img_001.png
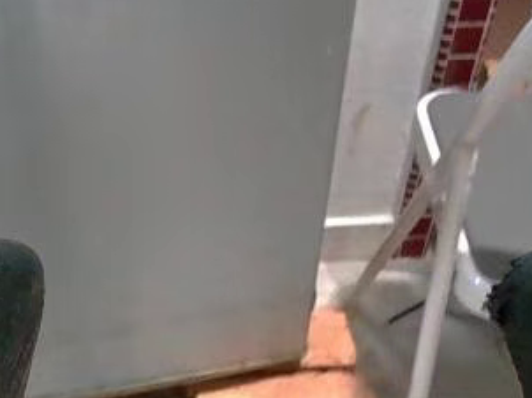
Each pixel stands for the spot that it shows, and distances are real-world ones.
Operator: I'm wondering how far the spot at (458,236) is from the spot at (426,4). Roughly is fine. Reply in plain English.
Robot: It comes to 455 mm.
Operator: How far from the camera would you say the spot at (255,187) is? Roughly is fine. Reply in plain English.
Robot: That's 667 mm.
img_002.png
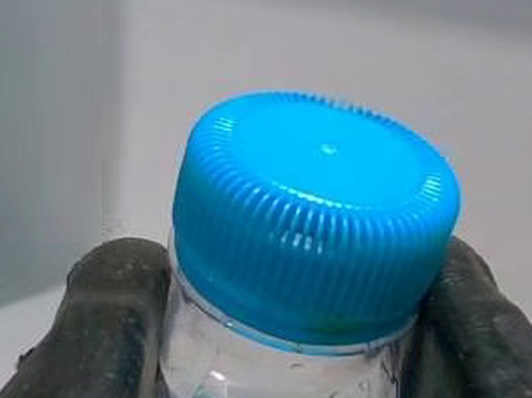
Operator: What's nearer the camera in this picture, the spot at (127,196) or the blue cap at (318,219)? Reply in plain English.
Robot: The blue cap at (318,219) is the nearer one.
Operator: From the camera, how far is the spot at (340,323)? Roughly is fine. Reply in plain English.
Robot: About 73 mm.
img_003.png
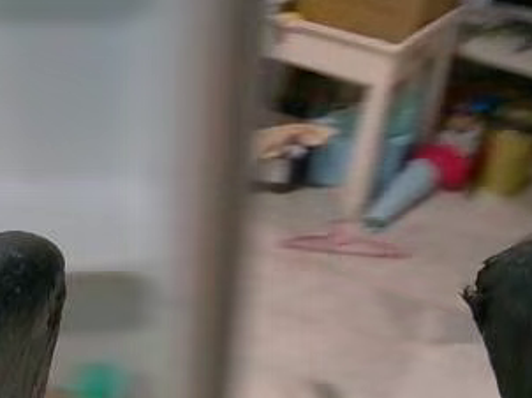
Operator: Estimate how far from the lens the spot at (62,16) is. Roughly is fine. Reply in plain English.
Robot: It's about 349 mm away.
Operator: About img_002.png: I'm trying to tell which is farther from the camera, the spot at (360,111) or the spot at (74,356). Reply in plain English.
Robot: The spot at (360,111), it's more distant.
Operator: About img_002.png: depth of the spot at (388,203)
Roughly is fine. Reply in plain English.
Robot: Approximately 72 mm.
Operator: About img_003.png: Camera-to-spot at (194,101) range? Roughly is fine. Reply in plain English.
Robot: The spot at (194,101) sits about 313 mm away.
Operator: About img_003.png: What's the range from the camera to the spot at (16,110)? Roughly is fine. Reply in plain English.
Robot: 373 mm.
